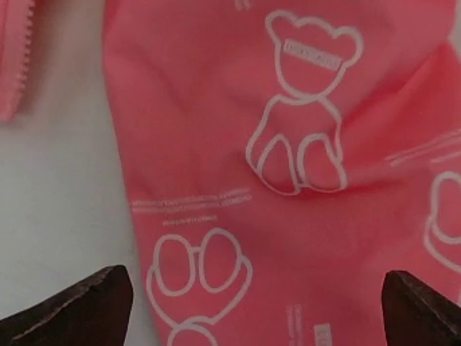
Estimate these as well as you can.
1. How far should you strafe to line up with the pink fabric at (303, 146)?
Roughly 1.5 centimeters to the right.
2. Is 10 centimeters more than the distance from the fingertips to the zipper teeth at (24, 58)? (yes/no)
No
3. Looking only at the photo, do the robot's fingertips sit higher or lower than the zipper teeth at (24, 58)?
The robot's fingertips are lower in the photo.
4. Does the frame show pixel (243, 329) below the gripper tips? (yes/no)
Yes.
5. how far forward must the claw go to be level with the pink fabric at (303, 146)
Around 4.7 centimeters forward.
